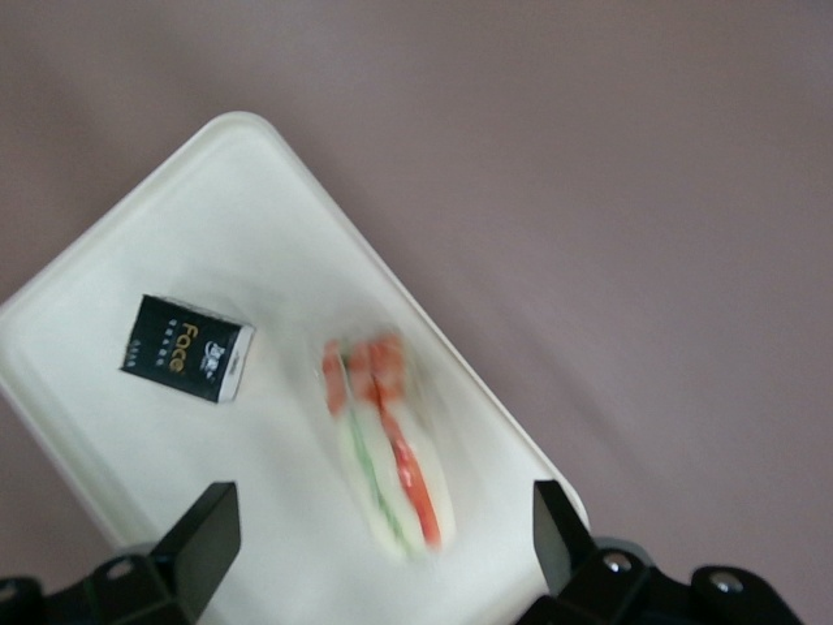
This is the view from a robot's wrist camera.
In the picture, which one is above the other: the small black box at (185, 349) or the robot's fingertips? In the picture, the small black box at (185, 349) is above the robot's fingertips.
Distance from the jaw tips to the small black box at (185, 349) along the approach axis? Around 17.4 centimetres forward.
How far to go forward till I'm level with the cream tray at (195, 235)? About 21.6 centimetres along the axis.
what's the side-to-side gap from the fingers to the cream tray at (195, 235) Looks like 15.4 centimetres to the left.
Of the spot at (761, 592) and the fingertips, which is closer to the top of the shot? The fingertips are nearer the top of the shot than the spot at (761, 592).
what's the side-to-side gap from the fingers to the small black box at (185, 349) Maybe 14.7 centimetres to the left.
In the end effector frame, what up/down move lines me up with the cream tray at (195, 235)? That's 8.3 centimetres up, gripper frame.
